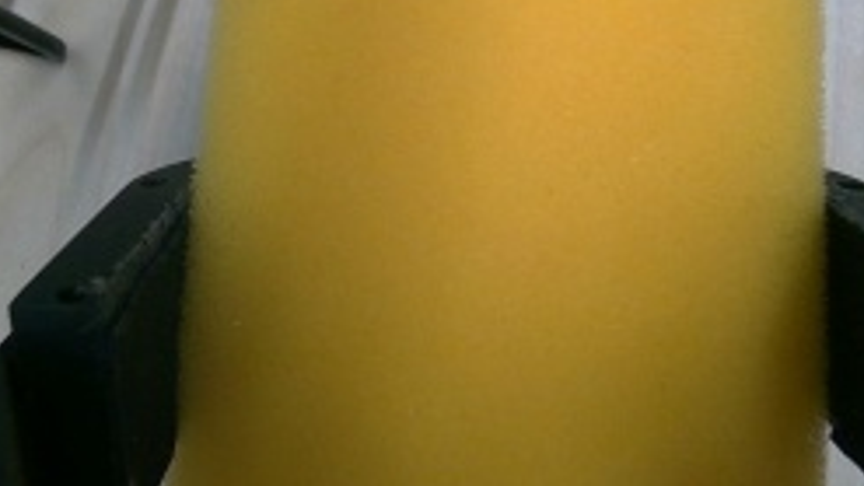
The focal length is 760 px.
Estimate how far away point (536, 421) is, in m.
0.077
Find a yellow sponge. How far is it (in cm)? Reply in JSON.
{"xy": [505, 173], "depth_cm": 8.0}
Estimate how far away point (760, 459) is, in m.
0.079
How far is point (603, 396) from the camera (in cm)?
7.8
